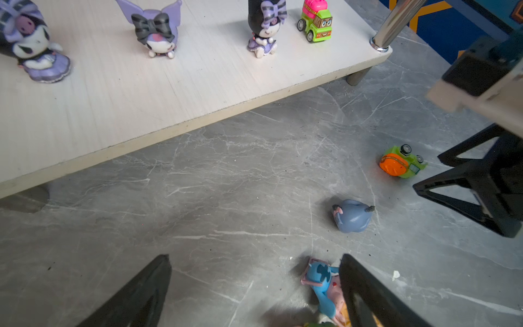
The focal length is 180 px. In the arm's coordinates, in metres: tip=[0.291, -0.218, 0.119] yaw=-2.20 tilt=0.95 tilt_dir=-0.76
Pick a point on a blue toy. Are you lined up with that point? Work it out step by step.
Blue toy: at (353, 214)
Where the gripper would land if lowered straight down: (234, 264)
Error right in the picture ≈ 0.122 m
Error up in the picture ≈ 0.044 m
Picture right, in the arm's axes = (cos(yaw), sin(yaw)) = (cos(-2.20), sin(-2.20)) = (-0.589, -0.808)
Picture up, in the arm's axes = (-sin(yaw), cos(yaw)) = (0.808, -0.589)
Move = error right * picture right + error up * picture up = 0.122 * (-0.589, -0.808) + 0.044 * (0.808, -0.589) = (-0.036, -0.124) m
Goal = tip + move = (0.291, -0.218) + (-0.036, -0.124) = (0.255, -0.342) m
Distance to move = sqrt((-0.036)^2 + (-0.124)^2) = 0.129 m
Lined up (within 0.02 m)? 0.129 >= 0.02, so no
